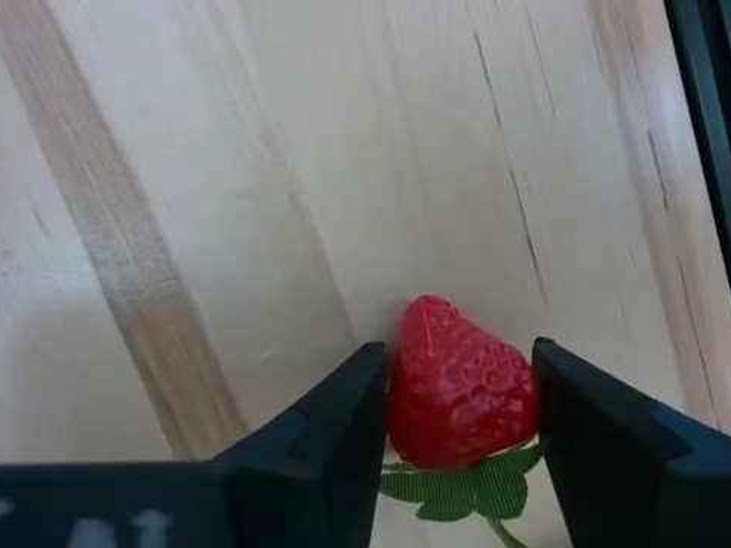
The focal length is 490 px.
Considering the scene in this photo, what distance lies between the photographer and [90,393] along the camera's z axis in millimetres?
105

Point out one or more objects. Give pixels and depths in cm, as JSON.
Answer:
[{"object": "strawberry", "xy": [456, 387], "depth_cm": 9.0}]

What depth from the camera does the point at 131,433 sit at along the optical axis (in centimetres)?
10.6

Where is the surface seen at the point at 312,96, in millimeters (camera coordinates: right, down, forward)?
(-11, -38, 107)

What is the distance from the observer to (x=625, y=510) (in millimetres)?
62

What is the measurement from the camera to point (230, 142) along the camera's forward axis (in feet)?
0.346

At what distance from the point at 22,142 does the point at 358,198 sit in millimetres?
65

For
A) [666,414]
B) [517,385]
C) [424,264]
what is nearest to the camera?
[666,414]

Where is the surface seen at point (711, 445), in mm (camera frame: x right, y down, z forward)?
(43, 21, 57)

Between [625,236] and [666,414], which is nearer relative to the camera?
[666,414]

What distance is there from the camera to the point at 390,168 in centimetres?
11.1

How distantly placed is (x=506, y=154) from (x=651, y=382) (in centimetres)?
7.3

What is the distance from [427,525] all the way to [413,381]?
47 millimetres

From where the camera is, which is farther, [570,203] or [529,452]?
[570,203]

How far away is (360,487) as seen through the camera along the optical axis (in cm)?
7.4

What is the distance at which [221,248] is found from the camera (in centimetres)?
10.7

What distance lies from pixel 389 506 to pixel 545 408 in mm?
48

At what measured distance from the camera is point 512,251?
116 millimetres
